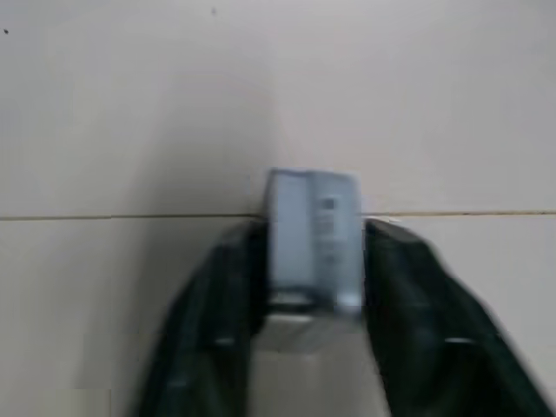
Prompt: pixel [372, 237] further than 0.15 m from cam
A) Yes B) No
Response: B

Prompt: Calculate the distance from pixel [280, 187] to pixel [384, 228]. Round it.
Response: 0.03 m.

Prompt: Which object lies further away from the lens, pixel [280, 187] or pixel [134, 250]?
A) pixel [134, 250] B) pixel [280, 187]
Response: A

